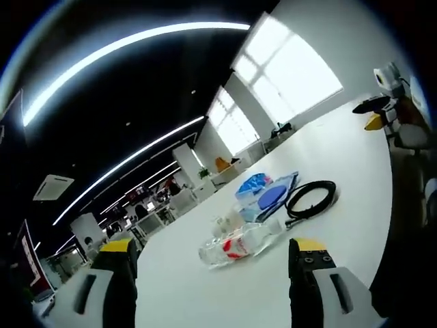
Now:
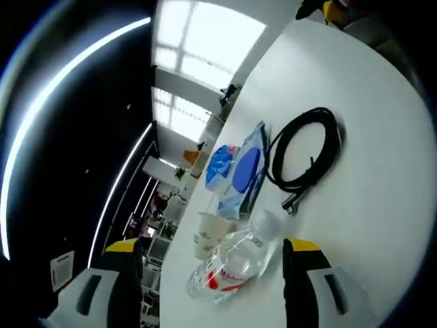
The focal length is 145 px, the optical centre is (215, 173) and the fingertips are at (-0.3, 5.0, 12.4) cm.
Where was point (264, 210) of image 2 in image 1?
[276, 218]
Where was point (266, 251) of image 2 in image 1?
[264, 241]
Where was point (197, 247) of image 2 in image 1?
[217, 226]
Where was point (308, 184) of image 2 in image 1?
[303, 217]
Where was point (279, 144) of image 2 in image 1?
[300, 191]
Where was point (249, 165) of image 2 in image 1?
[275, 195]
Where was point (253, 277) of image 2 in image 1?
[251, 254]
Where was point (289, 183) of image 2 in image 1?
[293, 212]
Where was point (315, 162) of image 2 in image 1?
[313, 207]
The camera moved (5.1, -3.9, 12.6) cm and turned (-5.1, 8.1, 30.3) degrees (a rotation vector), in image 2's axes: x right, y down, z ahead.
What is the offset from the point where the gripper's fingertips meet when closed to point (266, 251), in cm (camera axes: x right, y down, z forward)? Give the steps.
In image 1: (264, 241)
Lens distortion: too large to triangulate
Depth by eye ≈ 14.9 cm
Right of the camera ≈ 6.2 cm
Down from the camera ≈ 9.5 cm
From the fingertips = (right, down, depth) − fingertips = (6.2, 9.5, 14.9) − (-0.3, 5.0, 12.4) = (6.5, 4.5, 2.5) cm
Is that point where the fingertips would close? no
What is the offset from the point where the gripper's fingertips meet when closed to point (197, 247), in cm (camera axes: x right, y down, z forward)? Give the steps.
In image 1: (217, 226)
Lens distortion: too large to triangulate
Depth by eye ≈ 23.6 cm
Right of the camera ≈ -3.2 cm
Down from the camera ≈ 13.4 cm
From the fingertips = (right, down, depth) − fingertips = (-3.2, 13.4, 23.6) − (-0.3, 5.0, 12.4) = (-2.9, 8.4, 11.2) cm
Is that point where the fingertips would close? no
